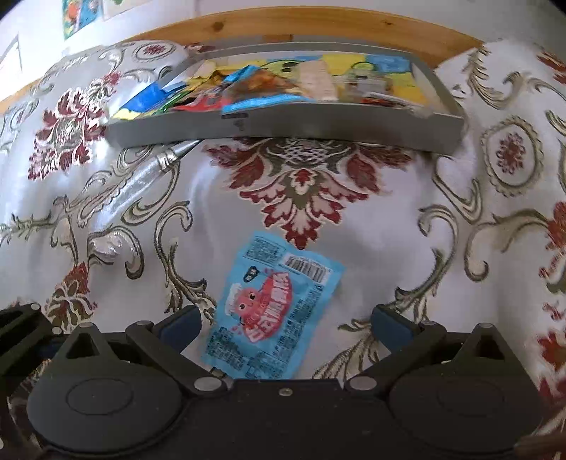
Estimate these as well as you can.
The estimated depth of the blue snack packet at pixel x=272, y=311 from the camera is 0.148 metres.
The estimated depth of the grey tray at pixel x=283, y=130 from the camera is 0.201 metres.
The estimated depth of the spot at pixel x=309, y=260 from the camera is 0.159 metres.
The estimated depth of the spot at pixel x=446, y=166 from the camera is 0.164 metres.
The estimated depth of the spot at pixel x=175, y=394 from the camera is 0.049 metres.
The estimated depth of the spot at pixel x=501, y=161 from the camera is 0.153 metres.
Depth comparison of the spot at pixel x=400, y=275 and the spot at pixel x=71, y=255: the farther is the spot at pixel x=71, y=255.
